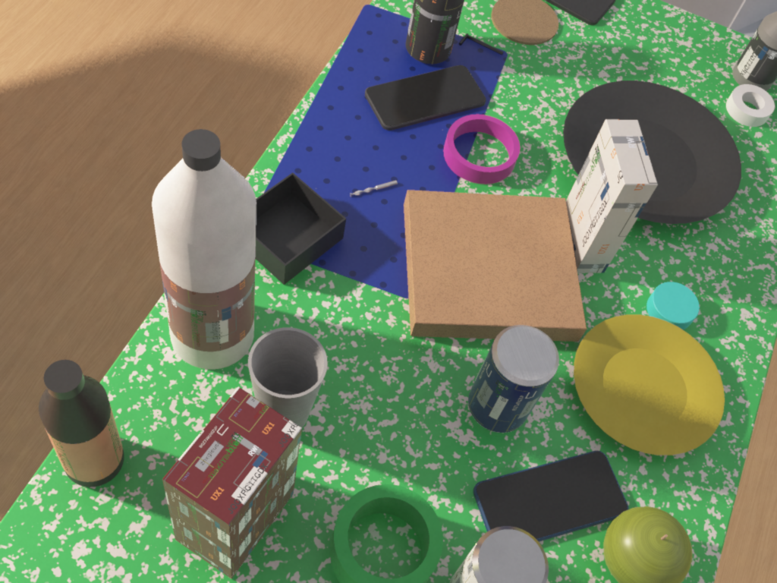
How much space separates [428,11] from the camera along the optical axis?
117.3cm

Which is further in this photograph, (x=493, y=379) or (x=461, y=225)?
(x=461, y=225)

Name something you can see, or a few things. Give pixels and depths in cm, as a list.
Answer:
- box (609, 194): 100.1 cm
- phone (424, 97): 120.9 cm

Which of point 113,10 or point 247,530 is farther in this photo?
point 113,10

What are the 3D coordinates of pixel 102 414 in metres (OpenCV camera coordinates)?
(-0.245, 0.105, 0.806)

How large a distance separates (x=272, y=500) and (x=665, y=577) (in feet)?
1.21

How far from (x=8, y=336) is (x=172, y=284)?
1.11 meters

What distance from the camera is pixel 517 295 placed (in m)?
1.04

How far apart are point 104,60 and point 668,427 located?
169.9 centimetres

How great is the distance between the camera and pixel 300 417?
3.021ft

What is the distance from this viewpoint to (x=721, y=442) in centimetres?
101.8

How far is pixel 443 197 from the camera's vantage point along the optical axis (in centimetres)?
110.1

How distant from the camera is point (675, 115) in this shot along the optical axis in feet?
4.09

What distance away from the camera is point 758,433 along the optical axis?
1935 millimetres

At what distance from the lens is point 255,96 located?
222.7 centimetres

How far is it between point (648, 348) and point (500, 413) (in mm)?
222

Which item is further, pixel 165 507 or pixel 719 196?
pixel 719 196

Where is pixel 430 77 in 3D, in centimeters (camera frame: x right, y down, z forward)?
(5.5, -28.0, 123.0)
